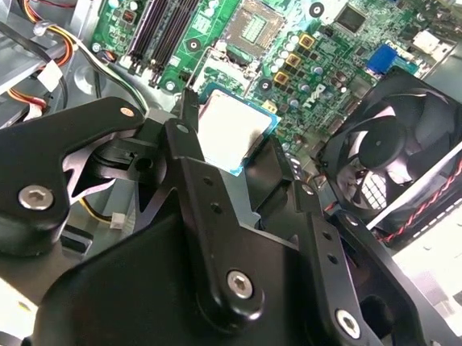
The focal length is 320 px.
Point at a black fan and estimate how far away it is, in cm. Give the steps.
Pixel: (403, 127)
Opposite edges: (336, 194), (439, 92)
Size in the image = sqrt((439 - 336)^2 + (194 - 92)^2) = 145 px
True size: about 9.3 cm
Depth = focal length * true size / size in the image = 320 * 9.3 / 145 = 20.5 cm
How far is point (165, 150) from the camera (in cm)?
10.3
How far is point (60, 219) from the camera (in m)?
0.066
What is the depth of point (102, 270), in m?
0.062
